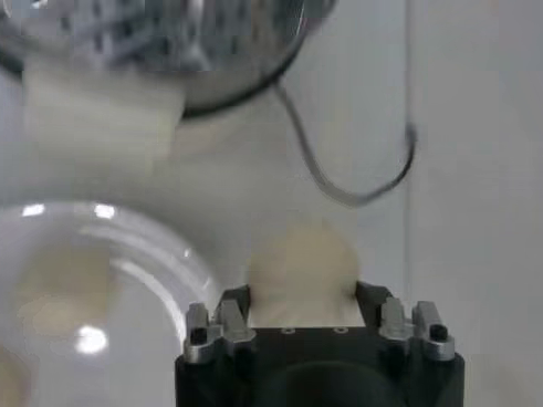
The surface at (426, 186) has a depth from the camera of 21.2 inches.
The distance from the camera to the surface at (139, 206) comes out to 15.9 inches.
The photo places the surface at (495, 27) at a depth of 25.4 inches.
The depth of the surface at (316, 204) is 18.7 inches.
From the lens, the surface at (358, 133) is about 20.2 inches away.
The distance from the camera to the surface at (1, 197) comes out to 14.3 inches.
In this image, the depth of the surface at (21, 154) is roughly 14.8 inches.
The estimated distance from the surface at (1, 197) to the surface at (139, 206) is 4.9 inches.
